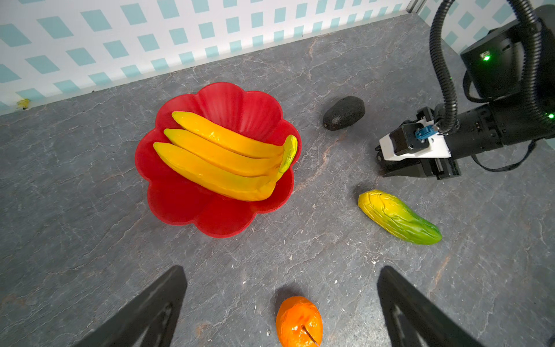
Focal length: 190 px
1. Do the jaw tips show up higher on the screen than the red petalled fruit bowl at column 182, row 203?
No
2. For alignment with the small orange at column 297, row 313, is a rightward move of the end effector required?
Yes
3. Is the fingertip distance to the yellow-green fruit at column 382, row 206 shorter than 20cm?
No
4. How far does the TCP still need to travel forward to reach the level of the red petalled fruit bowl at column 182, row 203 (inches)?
About 7.1in
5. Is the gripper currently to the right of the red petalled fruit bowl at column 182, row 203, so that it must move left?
Yes
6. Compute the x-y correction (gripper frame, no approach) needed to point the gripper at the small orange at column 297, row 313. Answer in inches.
0.9in right, 7.0in down
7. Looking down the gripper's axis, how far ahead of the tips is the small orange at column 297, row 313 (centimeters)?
About 8.1cm
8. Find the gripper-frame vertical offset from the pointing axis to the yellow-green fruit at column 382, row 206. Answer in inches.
4.0in down
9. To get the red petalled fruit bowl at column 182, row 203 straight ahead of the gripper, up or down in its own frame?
Down
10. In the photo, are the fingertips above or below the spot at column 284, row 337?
Above
